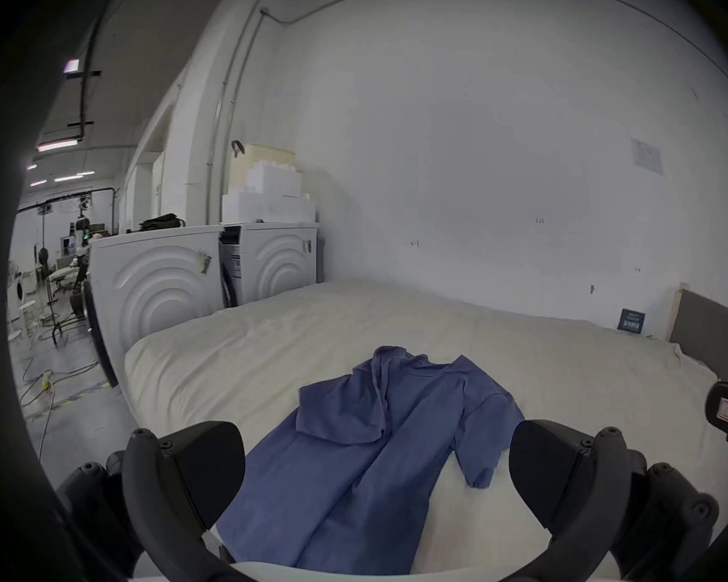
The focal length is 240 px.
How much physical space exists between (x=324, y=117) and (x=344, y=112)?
17.2cm

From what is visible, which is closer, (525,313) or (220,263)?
(220,263)

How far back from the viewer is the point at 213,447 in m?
0.06

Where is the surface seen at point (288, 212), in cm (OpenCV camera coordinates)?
(-42.8, -44.3, 128.2)

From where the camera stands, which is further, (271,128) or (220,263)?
(271,128)

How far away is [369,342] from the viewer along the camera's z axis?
2.186 ft

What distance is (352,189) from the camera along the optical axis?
1.42 m

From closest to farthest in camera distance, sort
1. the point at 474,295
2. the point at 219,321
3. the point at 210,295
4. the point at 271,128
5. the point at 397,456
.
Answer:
1. the point at 397,456
2. the point at 219,321
3. the point at 210,295
4. the point at 474,295
5. the point at 271,128

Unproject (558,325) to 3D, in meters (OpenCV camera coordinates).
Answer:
(0.849, 0.140, 0.825)

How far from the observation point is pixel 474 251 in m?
1.14

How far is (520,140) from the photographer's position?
0.89 m

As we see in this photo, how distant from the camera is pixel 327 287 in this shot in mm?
1258

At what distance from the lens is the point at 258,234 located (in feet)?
3.52

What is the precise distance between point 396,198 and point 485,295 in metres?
0.72

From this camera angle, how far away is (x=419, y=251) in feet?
4.23

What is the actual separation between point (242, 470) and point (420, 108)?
1.55 meters

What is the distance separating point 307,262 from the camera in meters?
1.43

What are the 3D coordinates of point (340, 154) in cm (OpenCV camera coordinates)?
(-16.1, -88.3, 141.3)

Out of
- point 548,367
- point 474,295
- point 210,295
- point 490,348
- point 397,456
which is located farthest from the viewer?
point 474,295

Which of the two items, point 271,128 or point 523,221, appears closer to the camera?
point 523,221

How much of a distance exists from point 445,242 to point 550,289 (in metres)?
0.60

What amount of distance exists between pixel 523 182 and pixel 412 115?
2.331ft

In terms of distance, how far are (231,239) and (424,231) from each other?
38.31 inches
